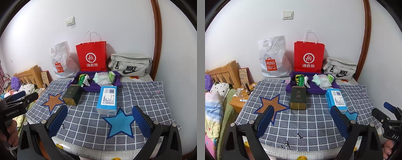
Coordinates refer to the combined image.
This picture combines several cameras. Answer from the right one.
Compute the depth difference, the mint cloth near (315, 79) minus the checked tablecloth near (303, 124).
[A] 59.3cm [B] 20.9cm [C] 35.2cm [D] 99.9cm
[B]
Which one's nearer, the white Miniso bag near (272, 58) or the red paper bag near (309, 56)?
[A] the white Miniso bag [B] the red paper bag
[A]
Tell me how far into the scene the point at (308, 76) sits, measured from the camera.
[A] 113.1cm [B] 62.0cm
[B]
